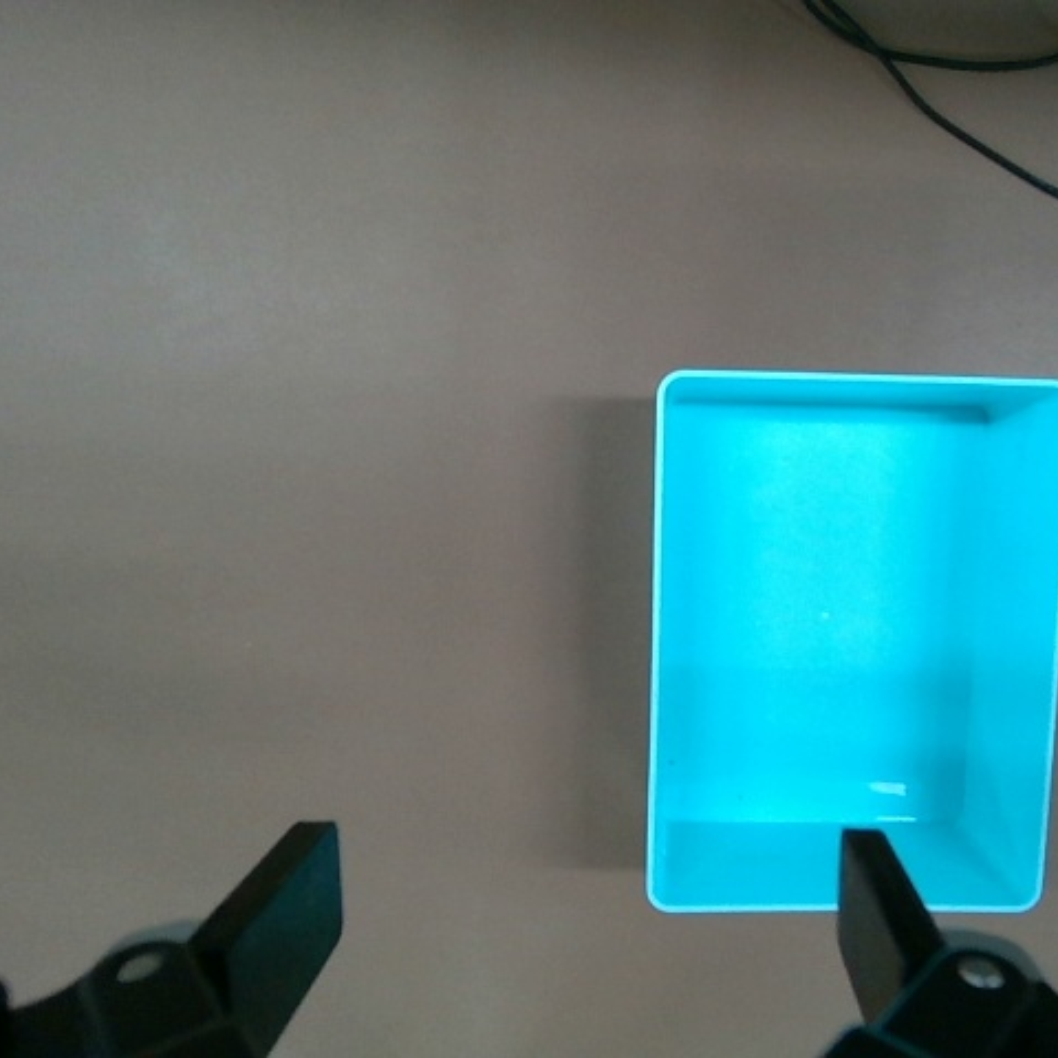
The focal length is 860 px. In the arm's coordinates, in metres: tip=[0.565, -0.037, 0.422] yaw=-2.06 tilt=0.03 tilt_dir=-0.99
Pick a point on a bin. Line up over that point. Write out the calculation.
Bin: at (1050, 638)
Spot straight below the gripper: (621, 566)
Offset right in the image ~ 0.249 m
Offset up in the image ~ -0.032 m
Image right, in the arm's axes = (cos(yaw), sin(yaw)) = (cos(-2.06), sin(-2.06)) = (-0.470, -0.883)
Image up, in the arm's axes = (-sin(yaw), cos(yaw)) = (0.883, -0.470)
Move = offset right * image right + offset up * image up = 0.249 * (-0.470, -0.883) + (-0.032) * (0.883, -0.470) = (-0.145, -0.205) m
Goal = tip + move = (0.565, -0.037) + (-0.145, -0.205) = (0.420, -0.242) m
Distance to move = sqrt((-0.145)**2 + (-0.205)**2) = 0.251 m
Lined up to begin with (within 0.02 m)? 0.251 >= 0.02, so no
